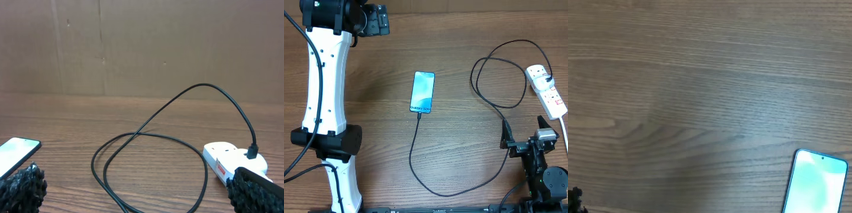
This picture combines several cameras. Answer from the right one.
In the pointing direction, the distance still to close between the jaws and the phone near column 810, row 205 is 21.1 cm.
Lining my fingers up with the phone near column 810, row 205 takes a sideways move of 13.3 cm to the right.
